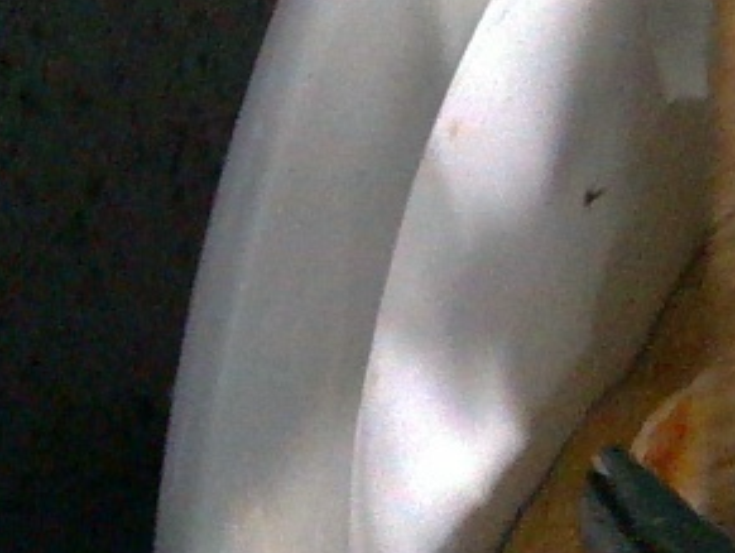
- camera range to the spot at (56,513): 8.9 centimetres
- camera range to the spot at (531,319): 13.5 centimetres
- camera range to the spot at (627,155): 14.3 centimetres
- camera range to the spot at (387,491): 11.8 centimetres
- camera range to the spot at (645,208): 14.8 centimetres
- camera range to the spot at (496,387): 13.2 centimetres
